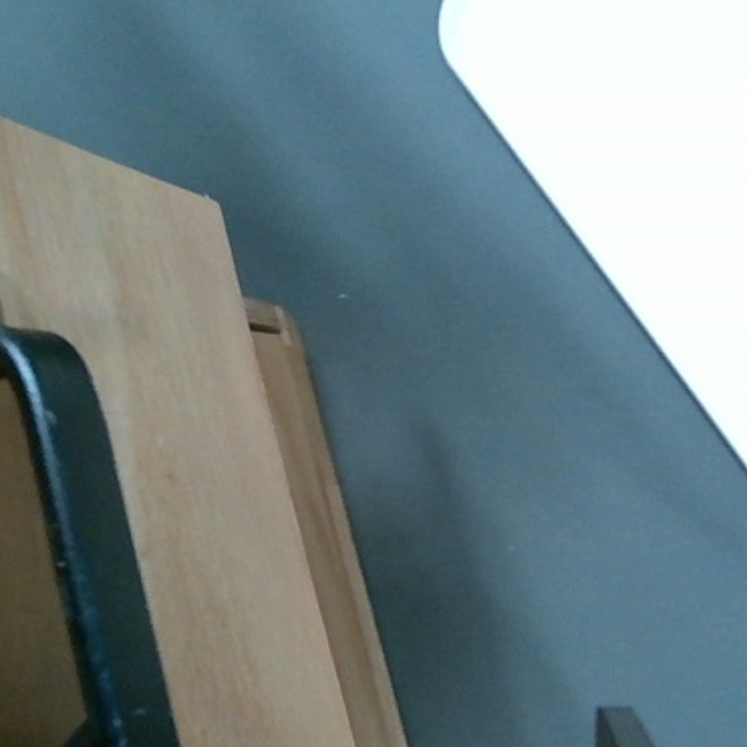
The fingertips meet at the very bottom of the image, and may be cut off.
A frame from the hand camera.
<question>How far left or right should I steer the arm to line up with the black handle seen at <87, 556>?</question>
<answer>1.6 inches to the left.</answer>
